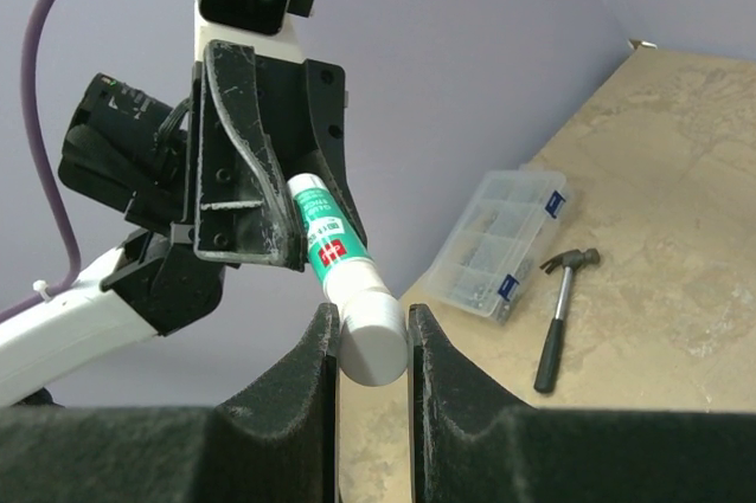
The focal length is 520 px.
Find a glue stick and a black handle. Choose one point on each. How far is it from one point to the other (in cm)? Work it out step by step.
Glue stick: pixel (371, 314), depth ≈ 13.8 cm
Black handle: pixel (556, 331), depth ≈ 54.2 cm
Gap across the image ≈ 19.6 cm
Depth gap = 54.2 - 13.8 = 40.4 cm
Straight-line distance = sqrt(gap across the image^2 + depth gap^2) = sqrt(19.6^2 + 40.4^2) = 44.9 cm
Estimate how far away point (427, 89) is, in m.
0.706
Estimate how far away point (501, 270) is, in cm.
60.4
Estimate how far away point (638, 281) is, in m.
0.519
